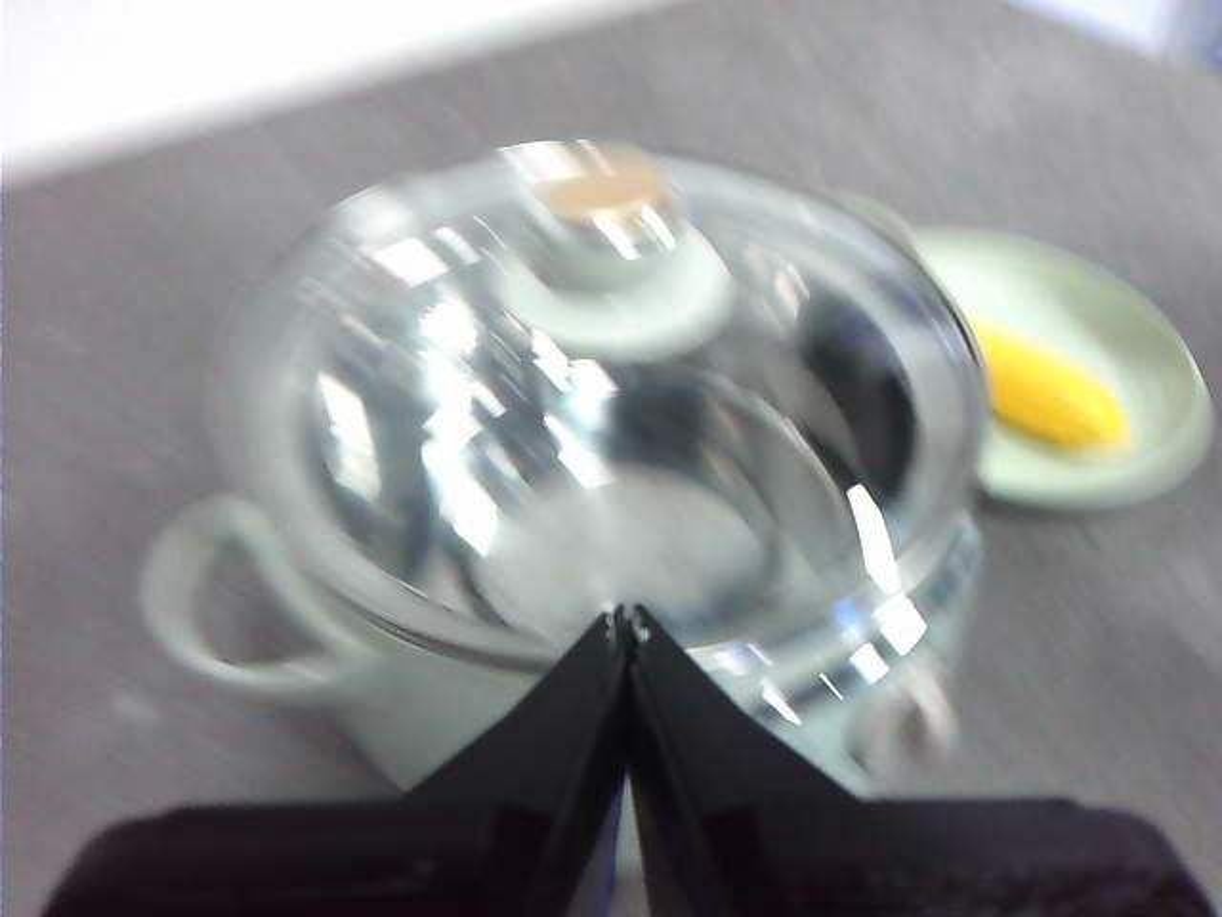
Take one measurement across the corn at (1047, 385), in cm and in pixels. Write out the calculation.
Physical span ≈ 4.2 cm
Endpoints: (1025, 431), (1062, 357)
Apparent span = √((1062 - 1025)² + (431 - 357)²) = 83 px
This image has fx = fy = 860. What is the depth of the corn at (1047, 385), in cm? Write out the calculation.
Depth = focal length × physical span / apparent span = 860 × 4.2 / 83 = 43.5 cm
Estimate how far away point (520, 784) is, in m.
0.08
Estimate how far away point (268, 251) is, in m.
0.57
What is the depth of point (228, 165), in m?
0.65
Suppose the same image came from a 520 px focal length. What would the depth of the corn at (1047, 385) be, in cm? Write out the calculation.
Depth = focal length × physical span / apparent span = 520 × 4.2 / 83 = 26.3 cm
